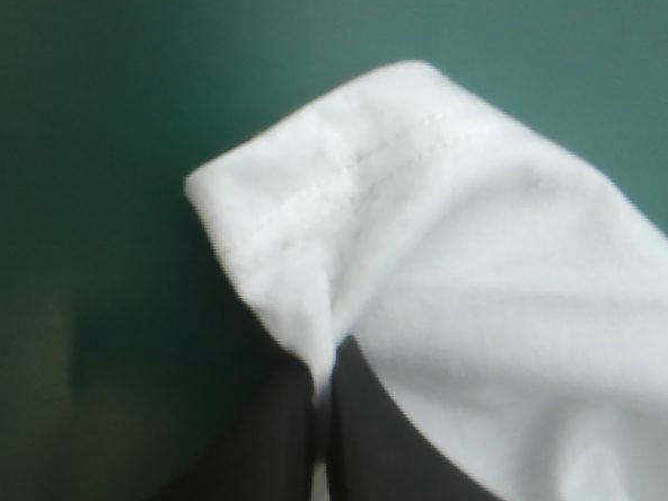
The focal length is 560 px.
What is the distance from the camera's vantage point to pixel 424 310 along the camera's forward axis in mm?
119

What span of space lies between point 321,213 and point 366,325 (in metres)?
0.025

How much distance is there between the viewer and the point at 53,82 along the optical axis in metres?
0.113

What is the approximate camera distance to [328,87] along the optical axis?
118mm

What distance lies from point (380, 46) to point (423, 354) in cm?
6.6

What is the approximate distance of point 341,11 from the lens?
11.5 cm

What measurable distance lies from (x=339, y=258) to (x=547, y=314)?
4.6cm

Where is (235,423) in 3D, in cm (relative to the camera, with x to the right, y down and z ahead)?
(-1.5, 2.6, 8.3)

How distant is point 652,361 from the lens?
0.124 meters

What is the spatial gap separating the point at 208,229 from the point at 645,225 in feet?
0.307

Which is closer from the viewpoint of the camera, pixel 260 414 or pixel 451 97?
pixel 260 414

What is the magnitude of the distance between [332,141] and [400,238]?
0.025 meters

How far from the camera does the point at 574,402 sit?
12.5 cm

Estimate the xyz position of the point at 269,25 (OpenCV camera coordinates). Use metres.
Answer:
(-0.014, -0.047, 0.115)

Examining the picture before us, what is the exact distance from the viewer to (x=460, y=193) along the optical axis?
116mm

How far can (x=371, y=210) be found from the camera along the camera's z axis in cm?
11.6

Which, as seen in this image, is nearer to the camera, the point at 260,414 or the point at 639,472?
the point at 260,414

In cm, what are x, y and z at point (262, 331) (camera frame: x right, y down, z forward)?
(-1.6, 1.8, 12.4)

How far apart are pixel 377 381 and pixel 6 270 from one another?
82mm

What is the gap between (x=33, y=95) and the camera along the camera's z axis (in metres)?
0.113

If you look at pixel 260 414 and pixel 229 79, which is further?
pixel 229 79
